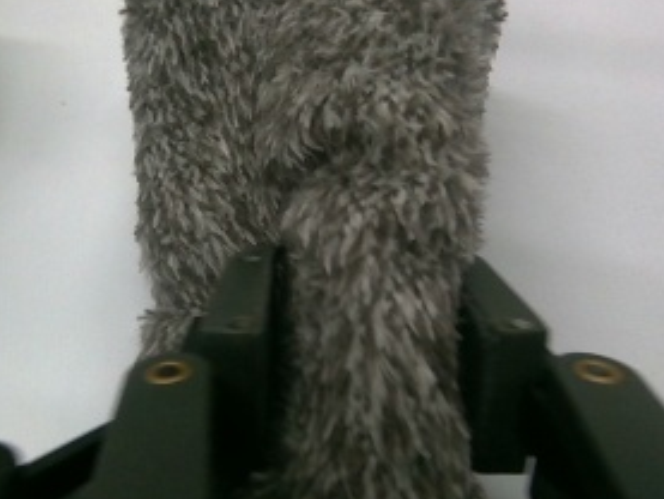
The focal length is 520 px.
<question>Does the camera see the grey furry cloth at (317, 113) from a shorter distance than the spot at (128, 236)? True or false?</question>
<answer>True</answer>
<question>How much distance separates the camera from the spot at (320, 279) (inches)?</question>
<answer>3.2</answer>
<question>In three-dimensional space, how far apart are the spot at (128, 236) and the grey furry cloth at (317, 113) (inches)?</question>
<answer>3.1</answer>
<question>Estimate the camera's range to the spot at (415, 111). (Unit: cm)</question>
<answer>8.4</answer>
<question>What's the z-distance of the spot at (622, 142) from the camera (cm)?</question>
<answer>13.4</answer>
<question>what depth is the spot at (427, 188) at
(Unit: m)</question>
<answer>0.082</answer>
